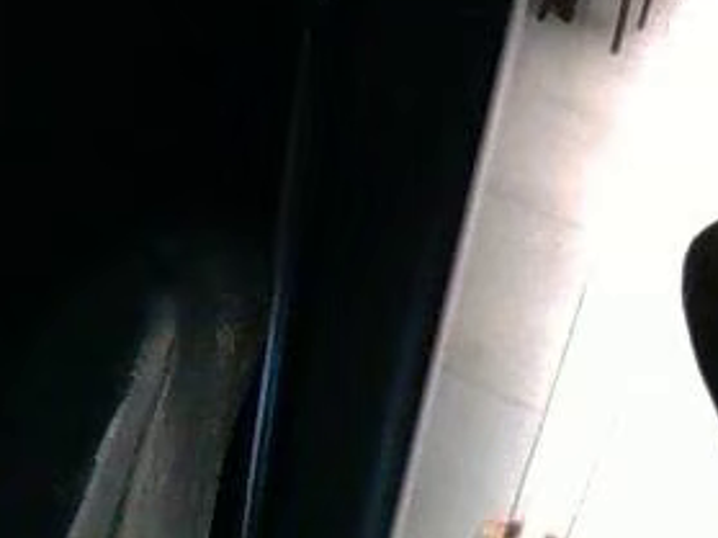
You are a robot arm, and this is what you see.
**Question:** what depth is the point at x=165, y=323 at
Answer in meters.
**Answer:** 0.075 m

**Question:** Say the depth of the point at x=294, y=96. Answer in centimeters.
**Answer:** 10.2 cm

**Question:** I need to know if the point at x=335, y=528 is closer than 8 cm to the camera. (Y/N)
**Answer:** N

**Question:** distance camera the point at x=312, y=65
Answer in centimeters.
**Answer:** 10.0 cm

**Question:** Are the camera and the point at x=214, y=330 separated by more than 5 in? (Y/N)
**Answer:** N

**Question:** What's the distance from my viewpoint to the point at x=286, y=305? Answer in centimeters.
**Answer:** 11.4 cm

